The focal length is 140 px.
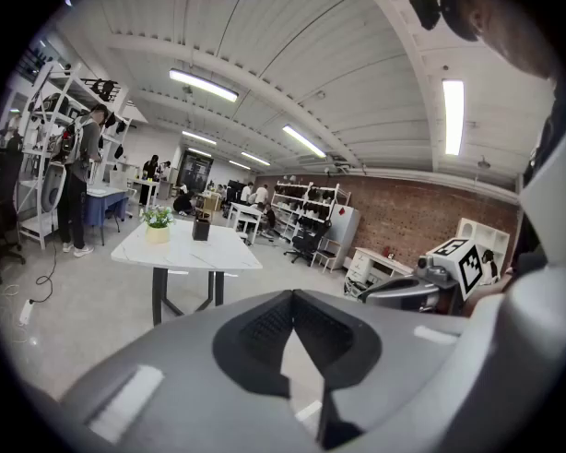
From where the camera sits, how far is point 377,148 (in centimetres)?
237.8

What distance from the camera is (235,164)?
5.473 m

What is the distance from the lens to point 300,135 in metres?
2.426

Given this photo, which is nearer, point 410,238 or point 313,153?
point 410,238

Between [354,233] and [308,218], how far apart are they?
1341 millimetres

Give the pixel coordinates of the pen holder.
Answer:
(202, 228)

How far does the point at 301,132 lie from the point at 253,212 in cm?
222.8

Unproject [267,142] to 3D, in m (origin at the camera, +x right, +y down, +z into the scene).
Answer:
(-0.476, -2.561, 3.835)

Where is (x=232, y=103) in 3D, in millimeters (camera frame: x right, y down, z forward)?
(-1118, -2671, 2338)

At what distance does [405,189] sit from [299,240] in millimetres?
2791

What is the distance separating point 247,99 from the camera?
2118 millimetres

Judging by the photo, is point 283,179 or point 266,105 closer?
point 266,105

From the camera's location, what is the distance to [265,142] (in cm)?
385.0

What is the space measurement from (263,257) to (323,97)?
2.977 m

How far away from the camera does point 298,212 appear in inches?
167.74

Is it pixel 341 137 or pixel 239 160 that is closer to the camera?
pixel 341 137

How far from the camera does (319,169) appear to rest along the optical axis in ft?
14.283

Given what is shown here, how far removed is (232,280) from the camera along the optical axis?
1718 millimetres
